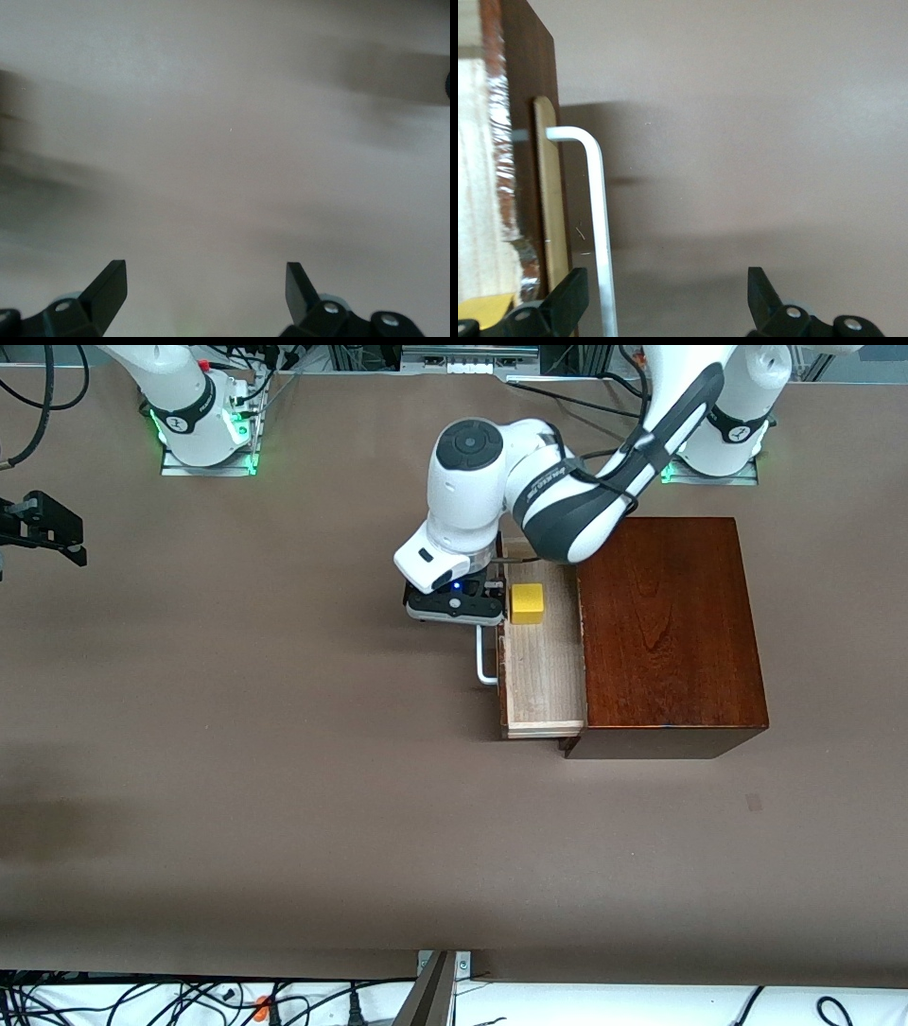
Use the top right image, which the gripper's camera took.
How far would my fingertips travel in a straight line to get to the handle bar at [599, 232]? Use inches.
2.0 in in a straight line.
